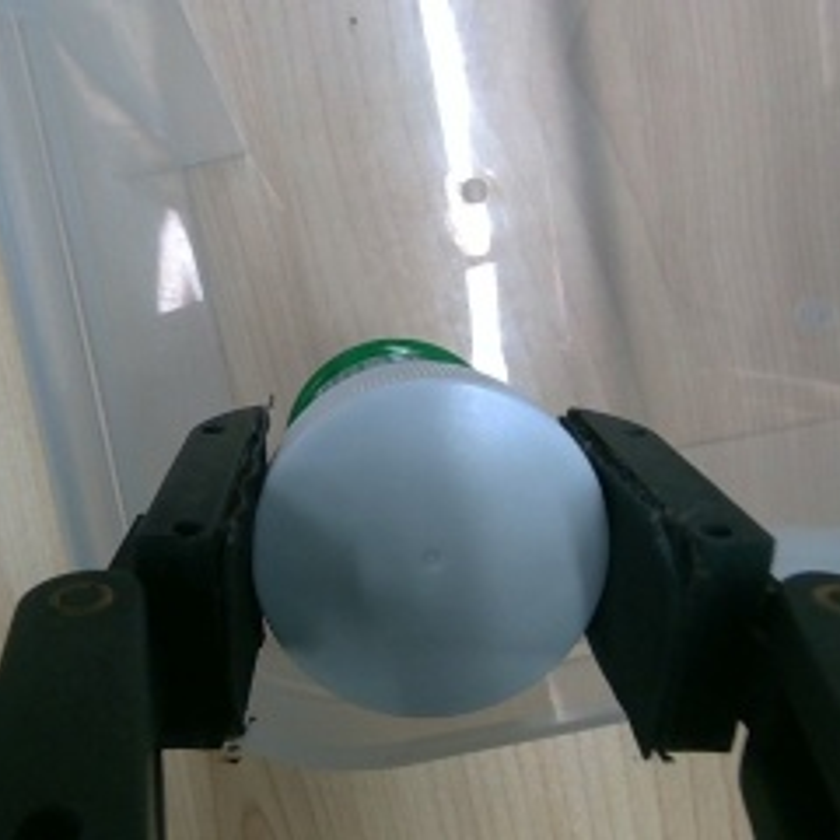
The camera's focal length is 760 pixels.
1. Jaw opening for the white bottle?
About 4.0 cm
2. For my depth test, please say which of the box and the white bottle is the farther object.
The box
